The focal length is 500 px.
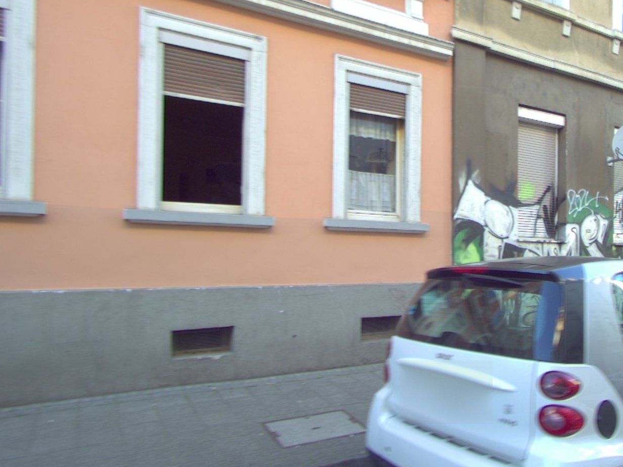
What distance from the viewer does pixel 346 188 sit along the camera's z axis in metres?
6.66

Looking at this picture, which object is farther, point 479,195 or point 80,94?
point 479,195

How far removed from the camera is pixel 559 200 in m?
7.99

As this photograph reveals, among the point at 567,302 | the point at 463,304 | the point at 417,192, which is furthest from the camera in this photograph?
the point at 417,192

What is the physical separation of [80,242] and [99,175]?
2.14 feet

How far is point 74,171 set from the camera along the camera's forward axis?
5210mm

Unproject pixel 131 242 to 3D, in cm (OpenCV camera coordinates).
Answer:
(-180, 9, 537)

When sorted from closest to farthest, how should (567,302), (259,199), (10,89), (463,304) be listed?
(567,302), (463,304), (10,89), (259,199)

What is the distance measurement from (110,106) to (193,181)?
229 inches

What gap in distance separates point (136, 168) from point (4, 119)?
1137 millimetres

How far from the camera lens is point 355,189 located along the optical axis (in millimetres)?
6709

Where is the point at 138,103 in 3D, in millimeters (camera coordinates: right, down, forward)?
(-1726, -1269, 5422)

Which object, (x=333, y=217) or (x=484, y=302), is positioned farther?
(x=333, y=217)

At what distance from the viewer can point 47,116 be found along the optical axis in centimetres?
515

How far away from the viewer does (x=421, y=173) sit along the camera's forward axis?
22.3 feet

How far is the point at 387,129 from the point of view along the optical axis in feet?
22.8

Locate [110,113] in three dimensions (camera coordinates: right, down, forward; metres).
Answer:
(-1.98, -1.15, 5.36)

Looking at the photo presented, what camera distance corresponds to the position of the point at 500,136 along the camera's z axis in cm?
741

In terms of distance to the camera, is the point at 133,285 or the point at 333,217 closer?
the point at 133,285

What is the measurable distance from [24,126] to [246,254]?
7.72 ft

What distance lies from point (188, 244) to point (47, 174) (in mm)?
1405

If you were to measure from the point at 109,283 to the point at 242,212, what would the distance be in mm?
1483

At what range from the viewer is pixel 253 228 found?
5.88m
